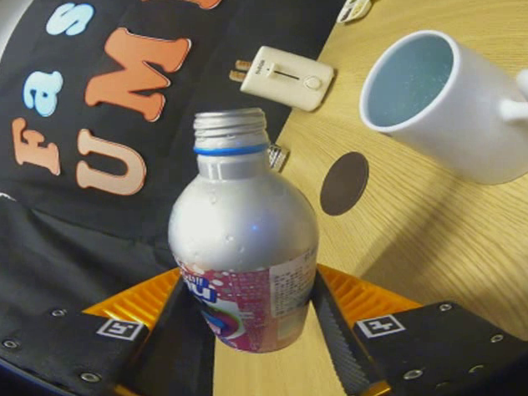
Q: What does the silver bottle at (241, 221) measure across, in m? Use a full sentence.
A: The width of the silver bottle at (241, 221) is 0.062 m.
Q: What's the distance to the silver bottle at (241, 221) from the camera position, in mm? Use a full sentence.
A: In camera coordinates, the silver bottle at (241, 221) has a depth of 98 mm.
